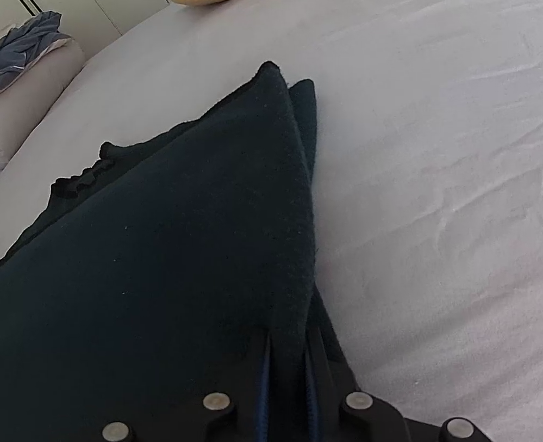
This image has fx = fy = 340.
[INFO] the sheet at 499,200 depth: 123 millimeters
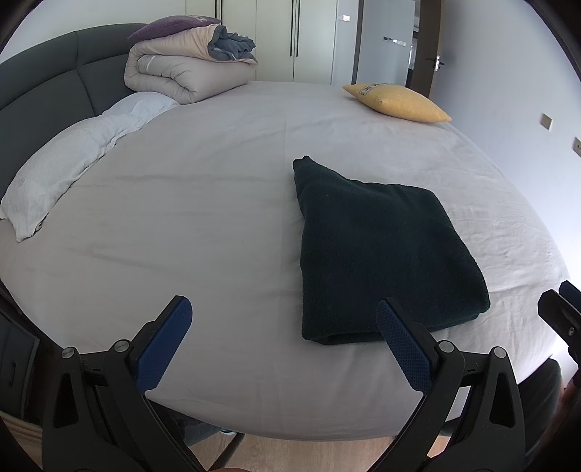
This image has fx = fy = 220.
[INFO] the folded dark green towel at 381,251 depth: 235 millimeters
